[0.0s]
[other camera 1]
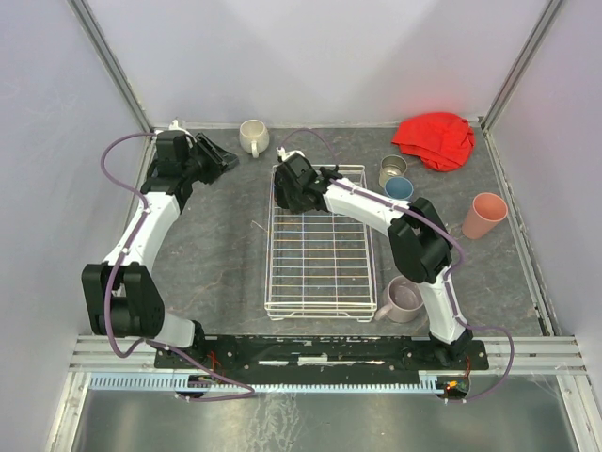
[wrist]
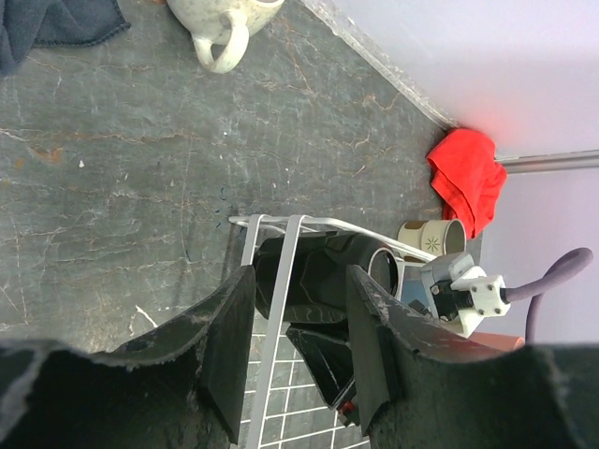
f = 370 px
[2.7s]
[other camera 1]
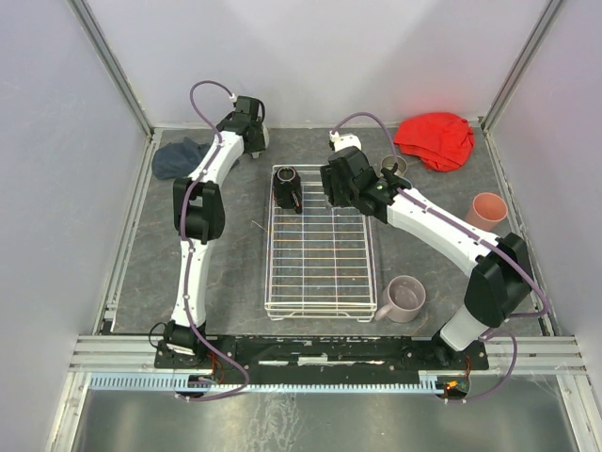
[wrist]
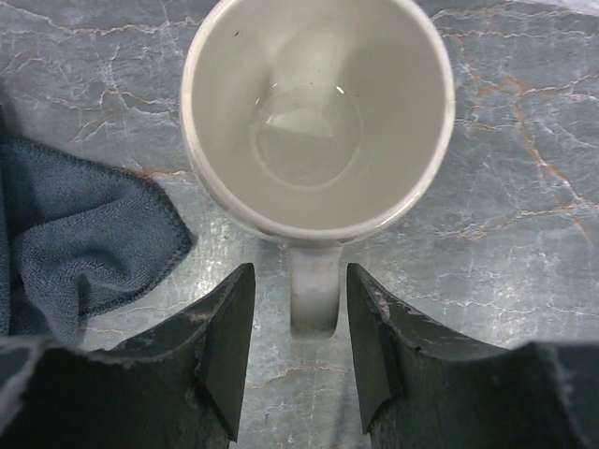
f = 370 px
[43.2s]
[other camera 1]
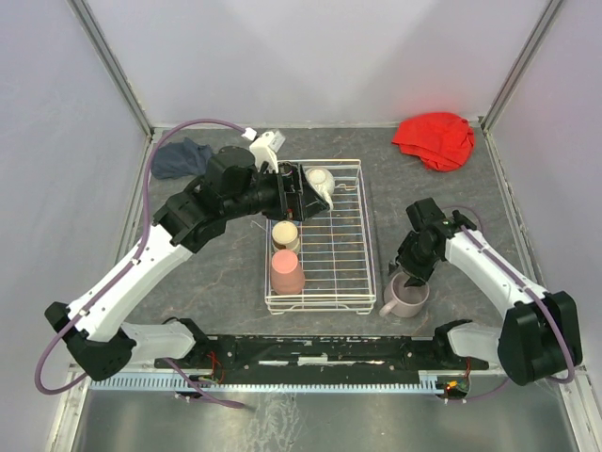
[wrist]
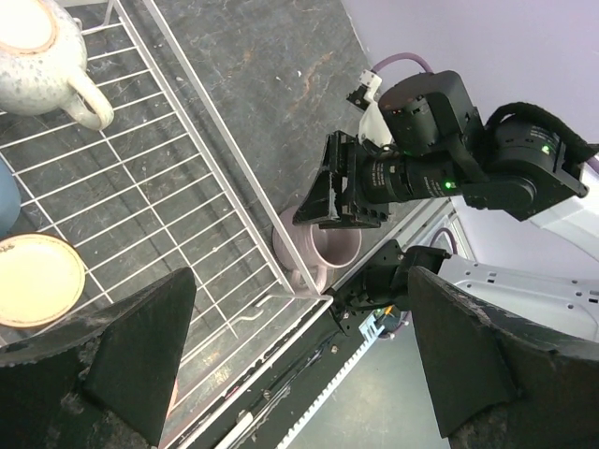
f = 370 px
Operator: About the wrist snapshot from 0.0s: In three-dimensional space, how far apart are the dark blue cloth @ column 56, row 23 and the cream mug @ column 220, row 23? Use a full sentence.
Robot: The direct distance between the dark blue cloth @ column 56, row 23 and the cream mug @ column 220, row 23 works out to 11.5 centimeters.
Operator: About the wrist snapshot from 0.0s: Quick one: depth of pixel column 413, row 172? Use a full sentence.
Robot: From where the picture was taken, pixel column 413, row 172 is about 62.3 centimeters away.
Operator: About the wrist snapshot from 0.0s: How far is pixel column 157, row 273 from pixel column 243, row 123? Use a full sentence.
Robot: From pixel column 157, row 273 to pixel column 243, row 123 it is 17.2 centimeters.
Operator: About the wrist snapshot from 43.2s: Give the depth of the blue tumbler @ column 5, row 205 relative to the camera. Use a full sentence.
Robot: From the lens, the blue tumbler @ column 5, row 205 is about 26.1 centimeters away.
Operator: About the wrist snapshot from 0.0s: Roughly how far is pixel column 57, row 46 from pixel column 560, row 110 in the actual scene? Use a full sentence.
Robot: Pixel column 57, row 46 and pixel column 560, row 110 are 71.7 centimeters apart.
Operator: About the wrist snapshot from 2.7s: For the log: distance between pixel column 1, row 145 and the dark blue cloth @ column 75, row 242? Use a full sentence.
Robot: The Euclidean distance from pixel column 1, row 145 to the dark blue cloth @ column 75, row 242 measures 5.8 centimeters.
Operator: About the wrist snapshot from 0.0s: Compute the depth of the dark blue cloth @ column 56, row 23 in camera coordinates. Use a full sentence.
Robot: The dark blue cloth @ column 56, row 23 is at a depth of 25.5 centimeters.
